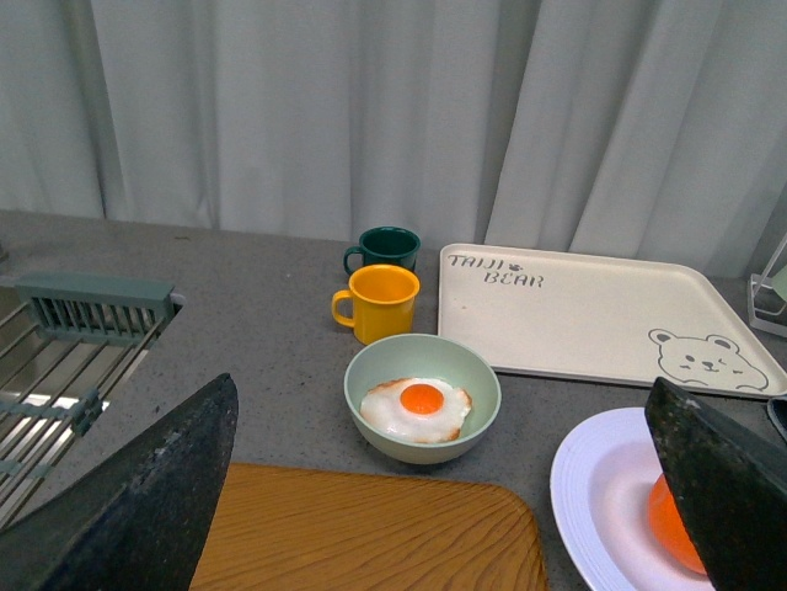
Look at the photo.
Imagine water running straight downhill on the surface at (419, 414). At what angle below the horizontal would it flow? 5 degrees
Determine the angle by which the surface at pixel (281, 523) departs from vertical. 89 degrees
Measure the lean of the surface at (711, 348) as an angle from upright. 89 degrees
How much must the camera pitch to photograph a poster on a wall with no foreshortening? 33 degrees
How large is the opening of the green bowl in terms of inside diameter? 12.8cm
